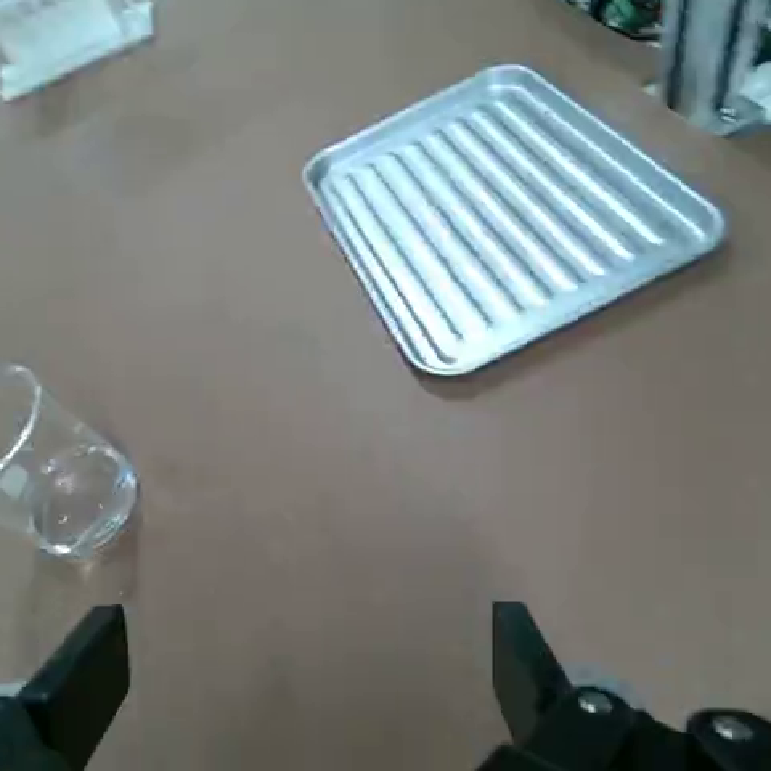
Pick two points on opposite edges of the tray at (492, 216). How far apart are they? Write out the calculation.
Actual span ~ 19.6 cm
Edges: (360, 280), (631, 144)
Span in the image = sqrt((631 - 360)**2 + (280 - 144)**2) = 303 px
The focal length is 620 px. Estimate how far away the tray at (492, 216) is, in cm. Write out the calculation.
Distance = focal length * actual span / span in the image = 620 * 19.6 / 303 = 40.1 cm
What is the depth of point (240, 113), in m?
0.596
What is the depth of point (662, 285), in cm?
34.9
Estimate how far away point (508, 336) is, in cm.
35.3
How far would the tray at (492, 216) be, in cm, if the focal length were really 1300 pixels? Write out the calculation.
Distance = focal length * actual span / span in the image = 1300 * 19.6 / 303 = 84.1 cm
